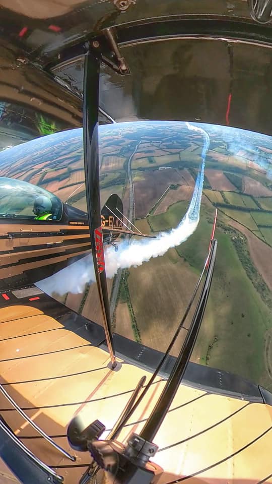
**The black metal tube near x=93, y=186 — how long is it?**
I'd guess 119.7cm.

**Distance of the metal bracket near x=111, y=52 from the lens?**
97.9cm, roughly.

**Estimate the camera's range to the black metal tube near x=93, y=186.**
Its depth is about 106.0cm.

